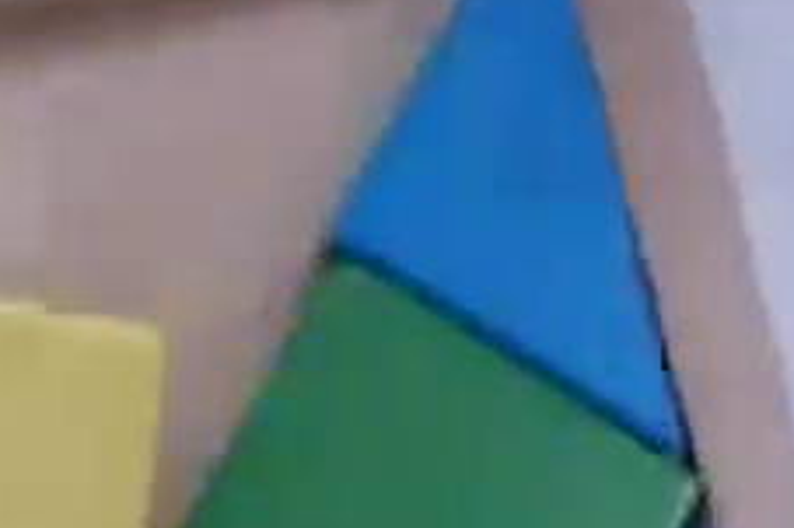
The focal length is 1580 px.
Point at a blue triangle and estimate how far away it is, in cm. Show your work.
Location: (487, 204)
Opposite edges: (338, 239), (620, 171)
Span in the image = √((620 - 338)² + (239 - 171)²) = 290 px
True span ≈ 2.4 cm
Depth = focal length × true span / span in the image = 1580 × 2.4 / 290 = 13.1 cm
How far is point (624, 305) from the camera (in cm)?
13.0
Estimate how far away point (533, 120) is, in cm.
12.9
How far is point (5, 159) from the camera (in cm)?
12.7
